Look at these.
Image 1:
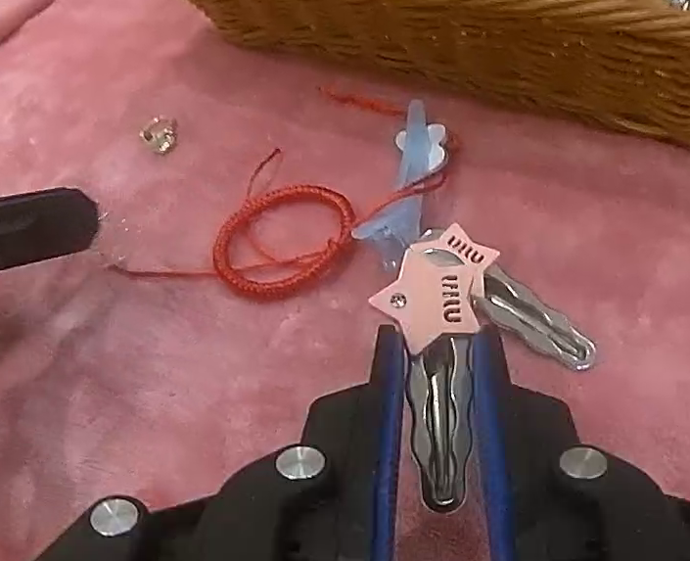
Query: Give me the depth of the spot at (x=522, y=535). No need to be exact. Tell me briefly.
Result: 0.07 metres.
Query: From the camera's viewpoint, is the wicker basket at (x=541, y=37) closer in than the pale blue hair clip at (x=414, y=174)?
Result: Yes.
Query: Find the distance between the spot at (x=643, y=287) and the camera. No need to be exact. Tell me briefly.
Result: Maybe 0.15 metres.
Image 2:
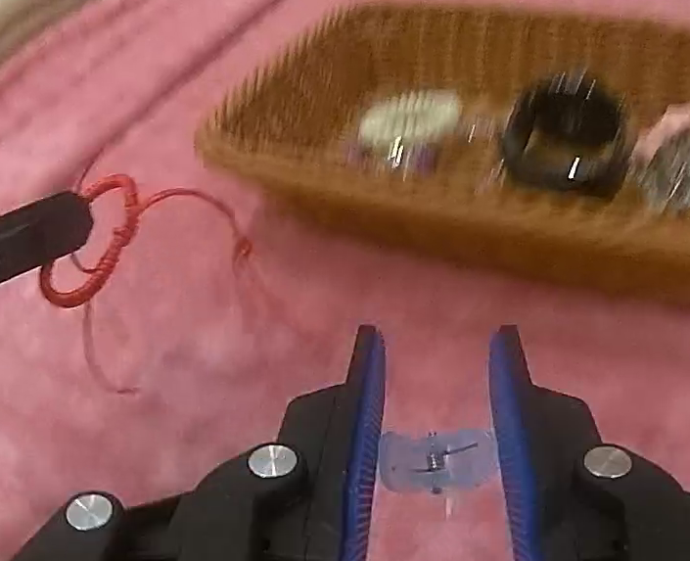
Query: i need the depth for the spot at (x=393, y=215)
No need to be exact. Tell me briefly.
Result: Roughly 0.26 metres from the viewpoint.
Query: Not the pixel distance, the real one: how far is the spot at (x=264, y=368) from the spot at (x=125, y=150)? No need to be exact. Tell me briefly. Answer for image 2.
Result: ~0.24 metres
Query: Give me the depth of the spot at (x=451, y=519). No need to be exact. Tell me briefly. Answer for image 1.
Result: Somewhere near 0.13 metres.
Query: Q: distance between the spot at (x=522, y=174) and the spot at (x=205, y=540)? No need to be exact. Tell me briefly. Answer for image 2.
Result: About 0.22 metres.
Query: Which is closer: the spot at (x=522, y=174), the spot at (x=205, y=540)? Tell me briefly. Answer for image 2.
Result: the spot at (x=205, y=540)
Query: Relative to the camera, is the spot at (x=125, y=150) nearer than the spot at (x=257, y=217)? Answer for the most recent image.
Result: No.
